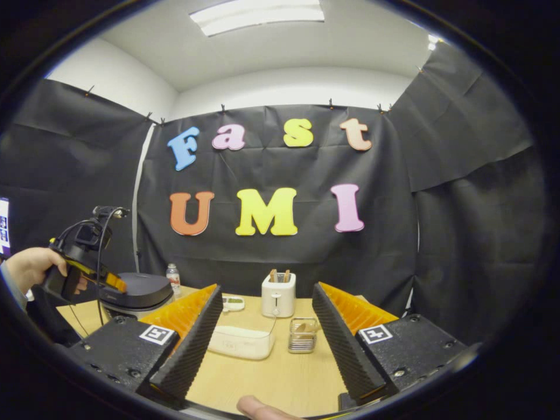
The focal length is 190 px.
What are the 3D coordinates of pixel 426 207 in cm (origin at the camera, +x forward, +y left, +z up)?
(83.3, -84.4, 2.0)

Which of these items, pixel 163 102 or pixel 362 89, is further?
pixel 163 102

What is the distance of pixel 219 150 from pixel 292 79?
123.9cm

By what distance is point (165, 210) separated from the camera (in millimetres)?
1017

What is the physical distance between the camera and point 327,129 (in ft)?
3.887

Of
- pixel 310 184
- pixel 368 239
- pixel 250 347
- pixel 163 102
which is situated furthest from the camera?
pixel 163 102

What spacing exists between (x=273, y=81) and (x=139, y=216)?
1835mm

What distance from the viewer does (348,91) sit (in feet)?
4.355

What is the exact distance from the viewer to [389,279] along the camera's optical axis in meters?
0.885

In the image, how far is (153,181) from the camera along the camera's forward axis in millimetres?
1023

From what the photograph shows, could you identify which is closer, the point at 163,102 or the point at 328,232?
the point at 328,232

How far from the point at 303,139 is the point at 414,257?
111.6cm

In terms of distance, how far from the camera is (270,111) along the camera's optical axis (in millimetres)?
1242

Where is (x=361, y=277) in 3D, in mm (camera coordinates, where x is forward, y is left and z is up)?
(919, -467, -422)

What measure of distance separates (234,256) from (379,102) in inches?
72.50

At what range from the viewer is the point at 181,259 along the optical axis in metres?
0.995

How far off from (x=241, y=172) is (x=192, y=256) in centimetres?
67.0

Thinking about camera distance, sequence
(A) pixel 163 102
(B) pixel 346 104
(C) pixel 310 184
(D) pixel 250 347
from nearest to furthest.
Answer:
(D) pixel 250 347 → (C) pixel 310 184 → (B) pixel 346 104 → (A) pixel 163 102

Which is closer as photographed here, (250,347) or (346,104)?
(250,347)

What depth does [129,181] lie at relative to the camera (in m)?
0.968

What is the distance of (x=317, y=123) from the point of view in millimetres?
1201

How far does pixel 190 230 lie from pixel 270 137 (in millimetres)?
866

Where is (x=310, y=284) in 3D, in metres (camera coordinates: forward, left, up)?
(0.947, -0.175, -0.464)
